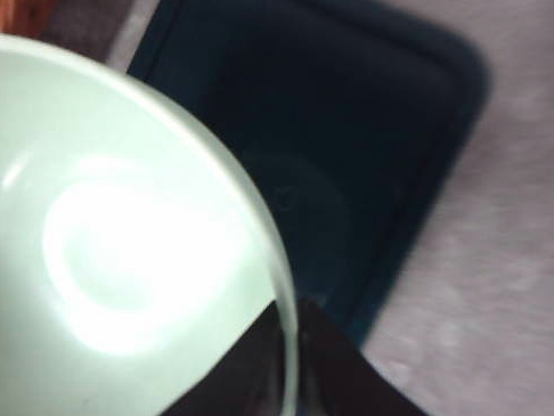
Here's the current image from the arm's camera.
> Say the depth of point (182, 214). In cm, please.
15.2 centimetres
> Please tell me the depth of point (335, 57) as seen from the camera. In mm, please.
235 millimetres
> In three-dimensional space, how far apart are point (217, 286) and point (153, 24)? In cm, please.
15.3 centimetres
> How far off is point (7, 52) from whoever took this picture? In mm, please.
118 millimetres
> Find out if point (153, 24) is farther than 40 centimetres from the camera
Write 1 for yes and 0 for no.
0
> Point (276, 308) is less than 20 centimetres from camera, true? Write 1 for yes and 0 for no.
1
